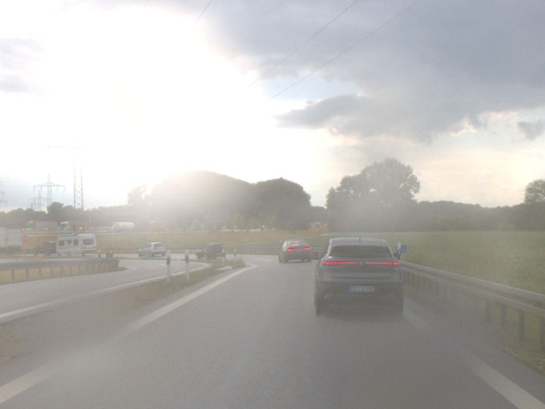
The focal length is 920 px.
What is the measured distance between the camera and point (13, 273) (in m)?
39.4

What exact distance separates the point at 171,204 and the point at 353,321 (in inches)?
650

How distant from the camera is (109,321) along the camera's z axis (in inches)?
677

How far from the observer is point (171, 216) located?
3257 centimetres

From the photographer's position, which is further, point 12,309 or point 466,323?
point 12,309

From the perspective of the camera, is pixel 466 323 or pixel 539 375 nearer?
pixel 539 375

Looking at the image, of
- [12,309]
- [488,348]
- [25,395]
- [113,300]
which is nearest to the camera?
[25,395]

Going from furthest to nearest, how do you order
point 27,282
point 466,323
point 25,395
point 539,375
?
point 27,282, point 466,323, point 539,375, point 25,395

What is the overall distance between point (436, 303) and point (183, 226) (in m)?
13.8

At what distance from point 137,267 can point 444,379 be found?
23336 millimetres

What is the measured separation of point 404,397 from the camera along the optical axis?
884cm

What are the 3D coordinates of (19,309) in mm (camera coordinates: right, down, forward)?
(-5228, 2079, 19471)

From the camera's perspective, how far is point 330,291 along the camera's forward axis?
56.6 feet

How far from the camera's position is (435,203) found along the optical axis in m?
39.5

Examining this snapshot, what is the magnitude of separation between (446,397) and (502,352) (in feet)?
13.3

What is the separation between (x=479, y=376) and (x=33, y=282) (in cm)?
3034

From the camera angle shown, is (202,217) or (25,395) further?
(202,217)

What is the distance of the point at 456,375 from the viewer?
33.1 ft

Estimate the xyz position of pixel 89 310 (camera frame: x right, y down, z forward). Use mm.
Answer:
(-3902, 2165, 20016)

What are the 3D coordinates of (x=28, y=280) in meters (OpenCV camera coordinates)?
(-10.34, 3.08, 39.86)

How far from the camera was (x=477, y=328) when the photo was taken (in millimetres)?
15366

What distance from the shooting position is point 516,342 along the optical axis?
13710 millimetres

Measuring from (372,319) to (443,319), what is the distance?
1.35m
